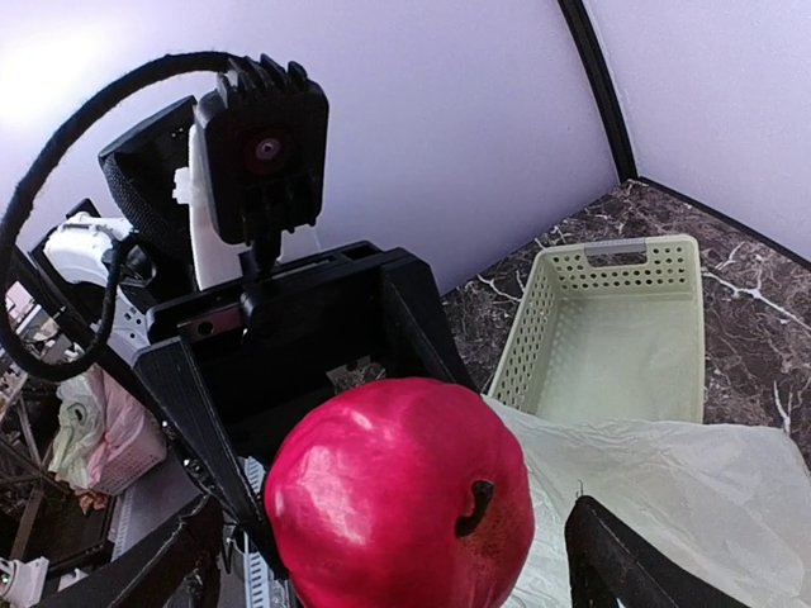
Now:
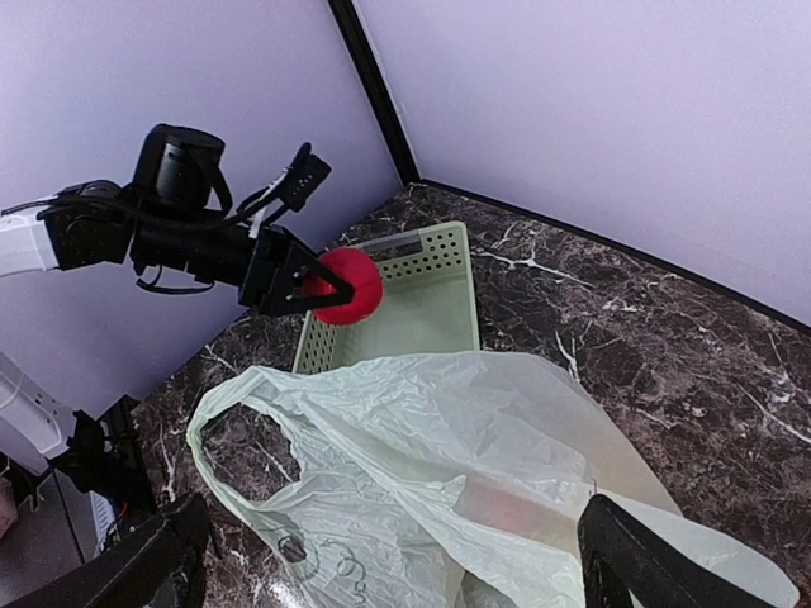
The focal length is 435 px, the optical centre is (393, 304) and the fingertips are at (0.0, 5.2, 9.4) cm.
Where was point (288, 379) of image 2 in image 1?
[521, 422]
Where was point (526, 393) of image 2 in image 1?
[770, 481]
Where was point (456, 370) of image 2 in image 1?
[709, 447]
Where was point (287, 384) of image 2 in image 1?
[521, 429]
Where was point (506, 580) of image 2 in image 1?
out of view
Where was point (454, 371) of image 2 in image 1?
[707, 448]
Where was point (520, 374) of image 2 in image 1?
[766, 458]
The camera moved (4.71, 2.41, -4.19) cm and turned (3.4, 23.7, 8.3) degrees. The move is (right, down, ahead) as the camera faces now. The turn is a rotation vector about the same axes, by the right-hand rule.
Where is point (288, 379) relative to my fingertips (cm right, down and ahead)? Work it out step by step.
Match in image 1: (521, 422)
Lens distortion: too large to triangulate
Estimated depth: about 25.6 cm
Right of the camera: about -6.4 cm
Down from the camera: about 4.5 cm
From the fingertips = (right, down, depth) - fingertips = (-6.4, 4.5, 25.6) - (0.0, 5.2, 9.4) = (-6.4, -0.7, 16.2) cm
Would the fingertips close on that exact spot? no
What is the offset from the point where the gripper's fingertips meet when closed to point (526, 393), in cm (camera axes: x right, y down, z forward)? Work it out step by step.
Match in image 1: (770, 481)
Lens distortion: too large to triangulate
Estimated depth: about 25.7 cm
Right of the camera: about 8.2 cm
Down from the camera: about 5.5 cm
From the fingertips = (right, down, depth) - fingertips = (8.2, 5.5, 25.7) - (0.0, 5.2, 9.4) = (8.2, 0.3, 16.3) cm
Would the fingertips close on that exact spot? no
